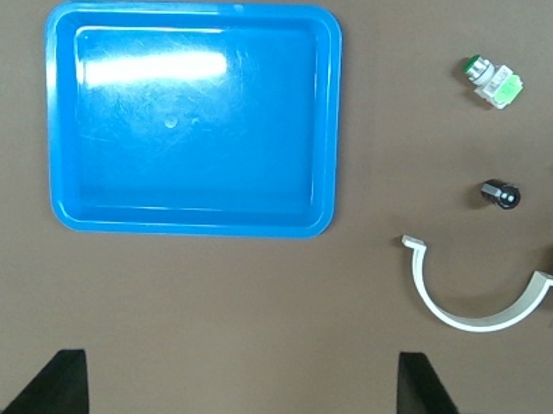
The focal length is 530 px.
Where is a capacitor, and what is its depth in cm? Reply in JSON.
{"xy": [496, 191], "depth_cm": 59.7}
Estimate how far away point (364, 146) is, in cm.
63.3
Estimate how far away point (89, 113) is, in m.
0.631
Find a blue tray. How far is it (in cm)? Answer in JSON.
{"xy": [194, 109], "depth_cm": 62.8}
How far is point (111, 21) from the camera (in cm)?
60.2
